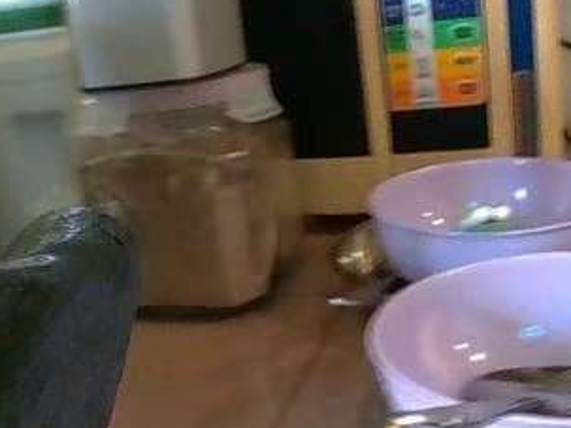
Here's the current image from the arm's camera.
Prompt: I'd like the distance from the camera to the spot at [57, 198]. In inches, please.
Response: Somewhere near 23.0 in.

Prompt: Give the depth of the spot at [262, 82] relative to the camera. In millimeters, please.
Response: Maybe 471 mm.

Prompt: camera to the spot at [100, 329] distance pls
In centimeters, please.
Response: Somewhere near 8.7 cm.

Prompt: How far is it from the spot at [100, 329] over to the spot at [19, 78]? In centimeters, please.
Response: 51.6 cm or so.

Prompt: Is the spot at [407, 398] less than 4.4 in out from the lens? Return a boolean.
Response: false

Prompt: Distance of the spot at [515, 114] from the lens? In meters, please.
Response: Estimated at 0.513 m.

